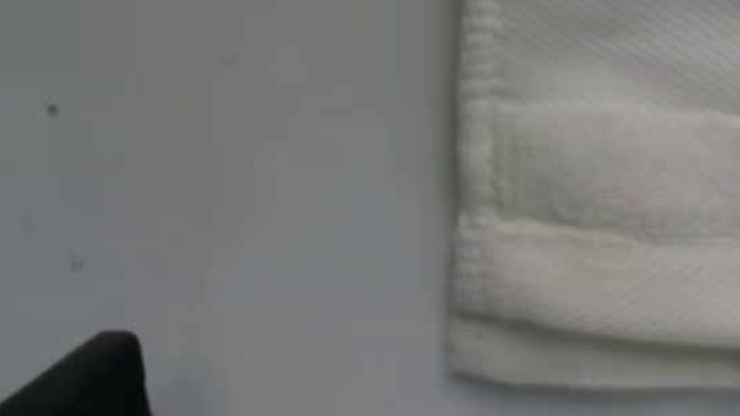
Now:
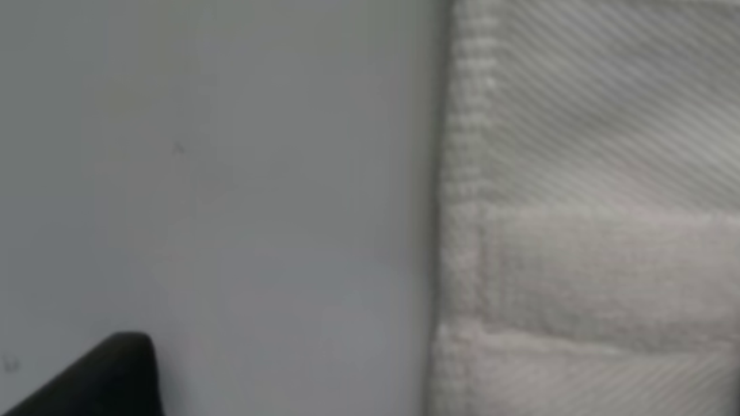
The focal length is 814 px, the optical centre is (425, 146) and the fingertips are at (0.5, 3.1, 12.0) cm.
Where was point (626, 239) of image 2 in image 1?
[625, 131]
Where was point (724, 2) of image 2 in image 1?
out of view
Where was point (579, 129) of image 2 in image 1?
[580, 31]
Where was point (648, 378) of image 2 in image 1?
[652, 268]
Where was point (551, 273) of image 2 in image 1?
[558, 162]
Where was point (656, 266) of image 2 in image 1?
[654, 156]
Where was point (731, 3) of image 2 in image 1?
out of view
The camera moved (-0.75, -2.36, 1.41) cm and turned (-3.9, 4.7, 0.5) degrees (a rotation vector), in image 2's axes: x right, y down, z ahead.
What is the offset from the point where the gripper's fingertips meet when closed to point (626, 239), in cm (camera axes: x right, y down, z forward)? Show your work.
Same point in image 1: (625, 131)
Lens distortion: small
Corrected for the turn = (625, 131) rotated by (3.9, -4.7, -0.5) degrees = (556, 75)
Parallax in y = 75 − 239 = -164 px
Pixels from centre = 75 − 146 = -71 px
Depth = (focal length × move down − pixels from centre × move ahead) / parallax = (814 × (-2.36) − (-71) × 1.41) / (-164) = (-1921.04 − (-100.11)) / (-164) = -1820.93 / (-164) = 11.1 cm
Right of the camera = (x − centre x) × depth / focal length = (626 − 425) × 11.1 / 814 = 2.7 cm
Down from the camera = (y − centre y) × depth / focal length = (239 − 146) × 11.1 / 814 = 1.3 cm
Offset = (right, down, depth) − fingertips = (2.7, 1.3, 11.1) − (0.5, 3.1, 12.0) = (2.2, -1.8, -0.9) cm
Between the fingers? no
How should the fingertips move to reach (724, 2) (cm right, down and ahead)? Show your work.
Same point in image 1: out of view, so can't triangulate
Depth ≈ 10.3 cm
Right of the camera = (x − centre x) × depth / focal length = (724 − 425) × 10.3 / 814 = 3.8 cm
Down from the camera = (y − centre y) × depth / focal length = (2 − 146) × 10.3 / 814 = -1.8 cm
Offset = (right, down, depth) − fingertips = (3.8, -1.8, 10.3) − (0.5, 3.1, 12.0) = (3.3, -4.9, -1.7) cm
Between the fingers? no
